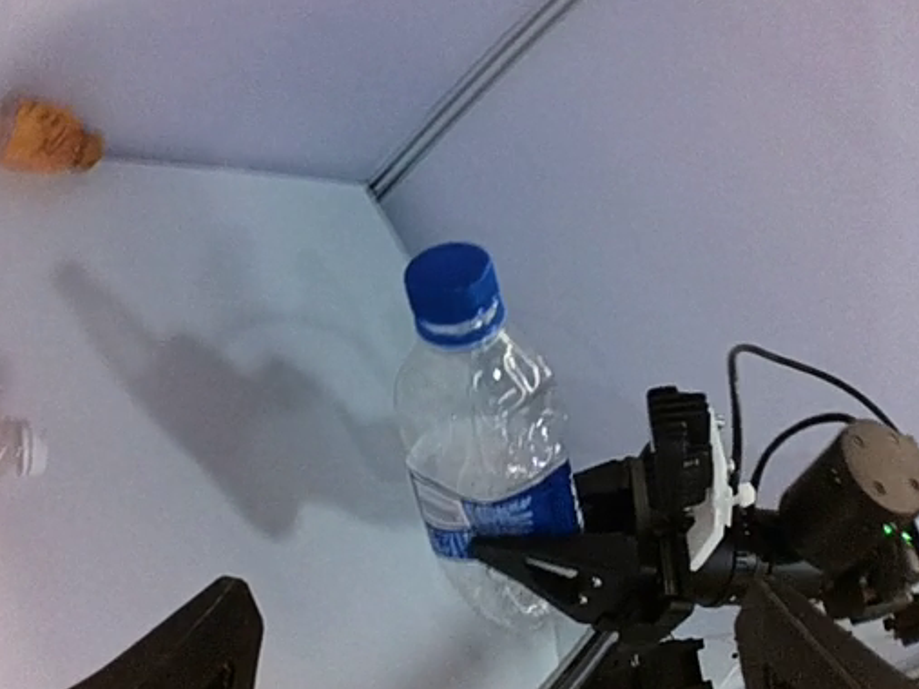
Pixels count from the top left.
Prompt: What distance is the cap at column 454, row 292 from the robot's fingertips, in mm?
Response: About 117 mm.

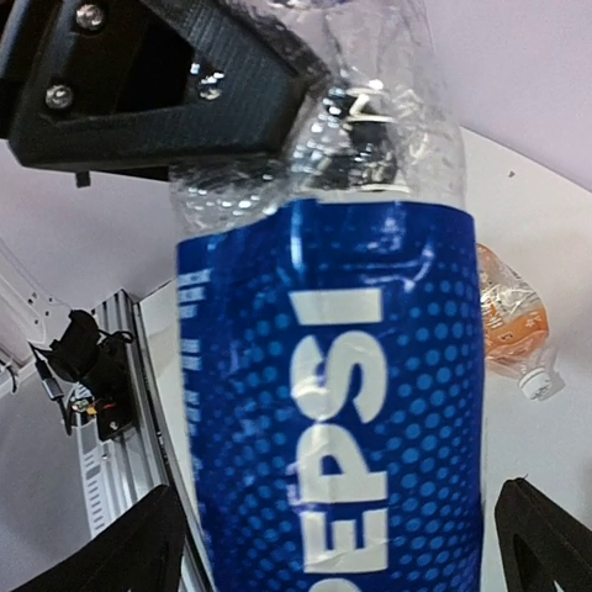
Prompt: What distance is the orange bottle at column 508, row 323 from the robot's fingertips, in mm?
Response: About 371 mm.

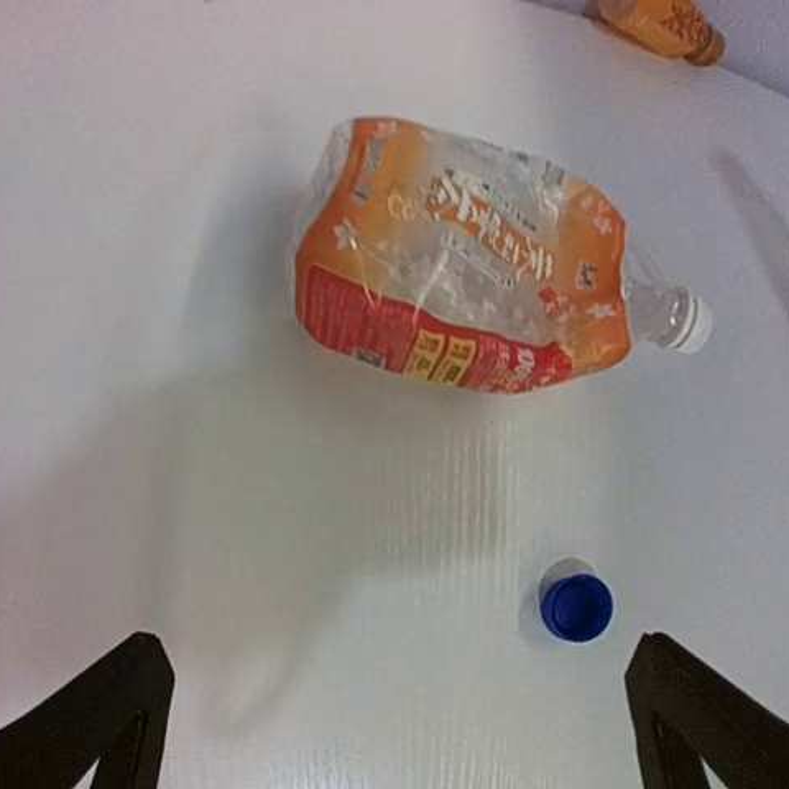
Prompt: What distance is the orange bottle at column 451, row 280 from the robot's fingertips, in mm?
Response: About 155 mm.

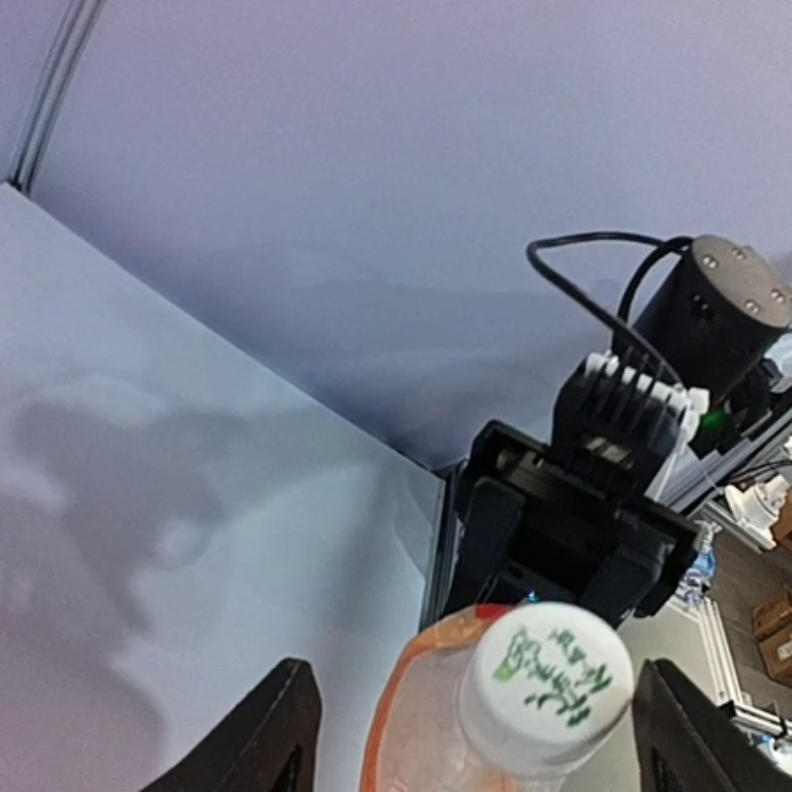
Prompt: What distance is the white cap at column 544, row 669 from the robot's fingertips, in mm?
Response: About 12 mm.

